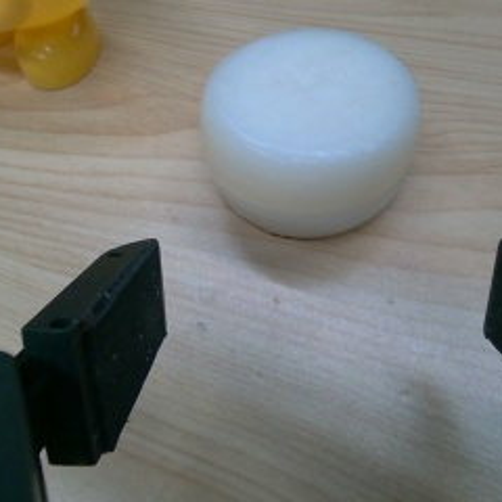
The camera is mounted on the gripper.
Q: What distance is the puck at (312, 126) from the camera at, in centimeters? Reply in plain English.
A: The puck at (312, 126) appears at a camera distance of 12.3 centimeters.
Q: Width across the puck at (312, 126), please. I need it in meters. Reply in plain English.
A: The physical width of the puck at (312, 126) comes out to 0.060 meters.
